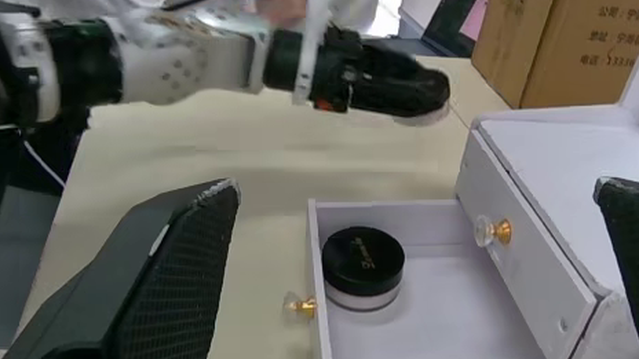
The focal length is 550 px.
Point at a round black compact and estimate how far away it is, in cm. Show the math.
Pixel: (364, 260)
Edge pixels: (363, 227), (363, 311)
Size in the image = 311 − 227 = 84 px
Actual size ≈ 5.3 cm
Depth = focal length × actual size ÷ size in the image = 550 × 5.3 ÷ 84 = 34.7 cm
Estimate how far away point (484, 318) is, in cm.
34.3
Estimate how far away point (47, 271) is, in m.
0.337
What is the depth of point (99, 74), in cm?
32.7
